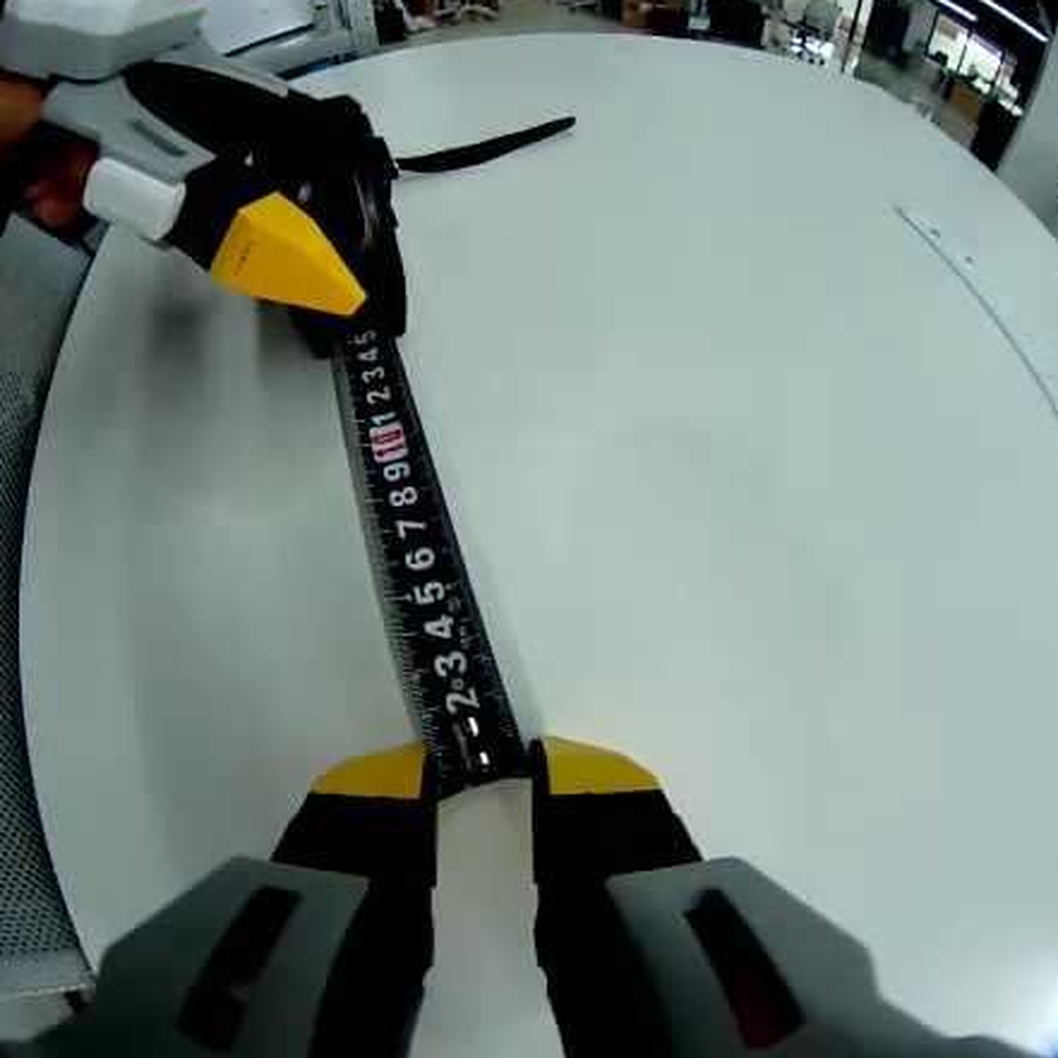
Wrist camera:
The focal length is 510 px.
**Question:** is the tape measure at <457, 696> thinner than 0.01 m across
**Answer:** No

